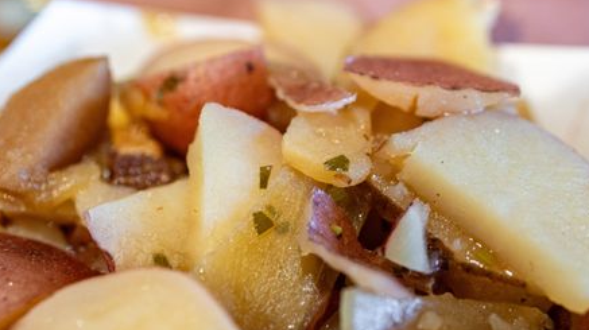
depth reading for point (142, 327): 22.1cm
depth order the potato with red skin at pixel (202, 89) vs the sliced potato at pixel (529, 202) - farther: the potato with red skin
point (547, 261) depth estimate: 23.4cm
point (298, 19) observed depth: 37.1cm
sensor-to-point (313, 104) distance: 26.4cm
direct distance the potato with red skin at pixel (202, 89)–the sliced potato at pixel (529, 202): 8.3cm
